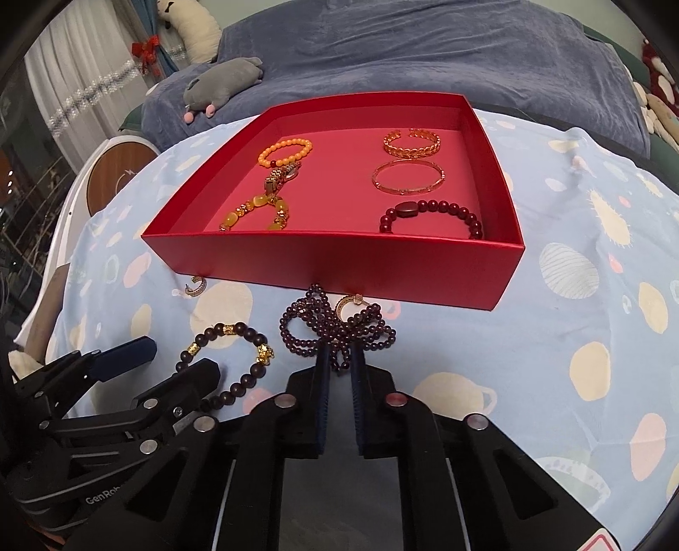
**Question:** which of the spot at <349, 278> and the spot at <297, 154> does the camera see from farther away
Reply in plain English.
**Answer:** Of the pair the spot at <349, 278> and the spot at <297, 154>, the one farther out is the spot at <297, 154>.

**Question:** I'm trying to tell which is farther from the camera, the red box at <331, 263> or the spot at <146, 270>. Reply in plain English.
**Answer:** Depth comparison of the red box at <331, 263> and the spot at <146, 270>: the farther is the spot at <146, 270>.

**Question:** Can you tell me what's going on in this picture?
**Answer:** Black gripper jaws reach toward beaded jewellery on a light blue patterned cloth, with more bracelets in an open red box and plush toys in the background.

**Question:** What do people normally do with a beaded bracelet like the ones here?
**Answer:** People normally wear it around the wrist as an accessory.

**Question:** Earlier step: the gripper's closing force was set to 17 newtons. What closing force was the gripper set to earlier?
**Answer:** 17 newtons

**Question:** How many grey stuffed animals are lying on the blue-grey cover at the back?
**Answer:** There is one grey stuffed animal lying there.

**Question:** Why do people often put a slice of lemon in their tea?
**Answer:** They add it to give the tea a fresh, slightly sour flavour.

